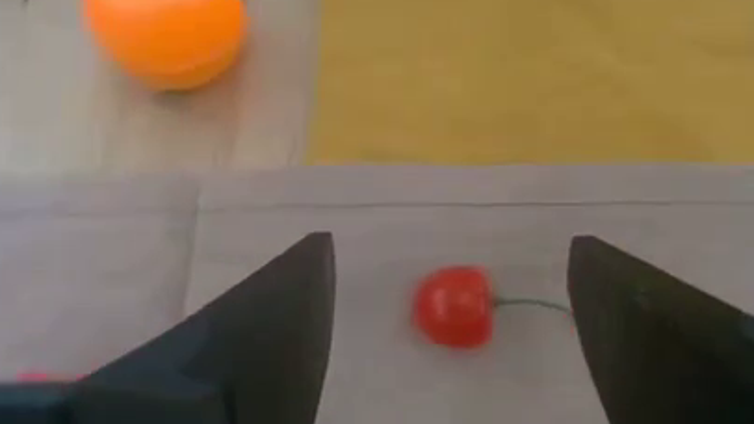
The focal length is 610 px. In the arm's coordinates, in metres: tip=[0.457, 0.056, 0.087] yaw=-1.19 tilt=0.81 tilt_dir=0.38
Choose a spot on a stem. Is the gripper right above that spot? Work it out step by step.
Stem: at (530, 302)
Going straight down, the gripper lands at: (434, 349)
Gap right in the picture ≈ 0.034 m
Gap up in the picture ≈ 0.017 m
Picture right, in the arm's axes = (cos(yaw), sin(yaw)) = (cos(-1.19), sin(-1.19)) = (0.372, -0.928)
Picture up, in the arm's axes = (-sin(yaw), cos(yaw)) = (0.928, 0.372)
Move = gap right × picture right + gap up × picture up = 0.034 × (0.372, -0.928) + 0.017 × (0.928, 0.372) = (0.028, -0.025) m
New position = tip + move = (0.457, 0.056) + (0.028, -0.025) = (0.485, 0.031) m
Distance to move = √(0.028² + (-0.025)²) = 0.038 m
Lined up (within 0.02 m)? 0.038 ≥ 0.02, so no
